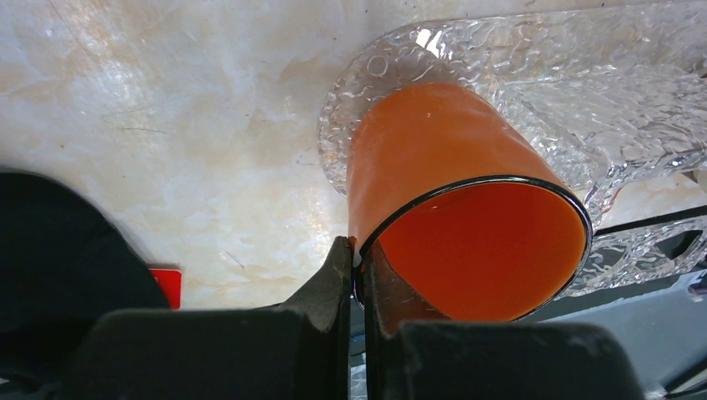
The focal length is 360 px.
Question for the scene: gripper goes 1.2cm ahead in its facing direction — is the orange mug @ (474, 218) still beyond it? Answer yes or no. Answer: yes
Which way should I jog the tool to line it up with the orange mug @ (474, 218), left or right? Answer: Confirmed: right.
